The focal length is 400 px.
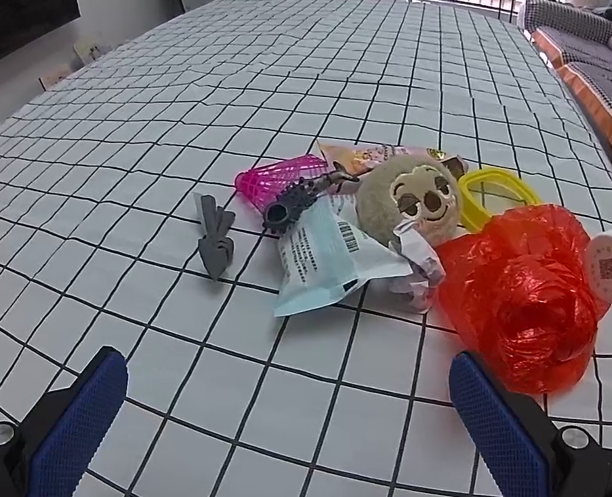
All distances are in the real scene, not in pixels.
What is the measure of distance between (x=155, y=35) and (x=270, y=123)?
1.796ft

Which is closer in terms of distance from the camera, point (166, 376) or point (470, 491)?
point (470, 491)

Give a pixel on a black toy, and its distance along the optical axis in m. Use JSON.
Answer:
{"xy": [296, 205], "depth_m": 0.233}

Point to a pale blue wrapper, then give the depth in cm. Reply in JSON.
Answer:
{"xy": [328, 261], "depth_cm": 21.5}

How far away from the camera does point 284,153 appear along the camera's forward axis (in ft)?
1.166

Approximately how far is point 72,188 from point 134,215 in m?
0.097

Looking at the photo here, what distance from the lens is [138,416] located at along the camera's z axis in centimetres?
18.6

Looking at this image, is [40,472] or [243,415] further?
[243,415]

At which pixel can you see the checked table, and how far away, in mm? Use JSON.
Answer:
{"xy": [222, 113], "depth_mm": 420}

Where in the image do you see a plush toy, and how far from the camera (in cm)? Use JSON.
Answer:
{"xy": [411, 196], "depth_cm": 24.1}

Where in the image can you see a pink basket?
(275, 178)

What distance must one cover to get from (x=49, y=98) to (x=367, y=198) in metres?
0.575

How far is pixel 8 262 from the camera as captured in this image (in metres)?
0.266

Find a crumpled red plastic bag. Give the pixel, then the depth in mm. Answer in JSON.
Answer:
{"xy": [524, 297], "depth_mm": 129}

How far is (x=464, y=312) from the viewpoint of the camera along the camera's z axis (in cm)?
19.7

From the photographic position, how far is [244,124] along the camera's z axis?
39.6 centimetres

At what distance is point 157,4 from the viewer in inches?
70.05

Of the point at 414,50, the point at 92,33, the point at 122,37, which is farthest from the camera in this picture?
the point at 122,37

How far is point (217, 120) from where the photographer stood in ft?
1.322

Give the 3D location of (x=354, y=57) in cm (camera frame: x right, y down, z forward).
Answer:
(7.3, -27.9, 53.9)

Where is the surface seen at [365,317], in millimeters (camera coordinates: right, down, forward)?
(35, 40, 229)

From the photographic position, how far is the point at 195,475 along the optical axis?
165 mm

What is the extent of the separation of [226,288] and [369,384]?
0.105 meters
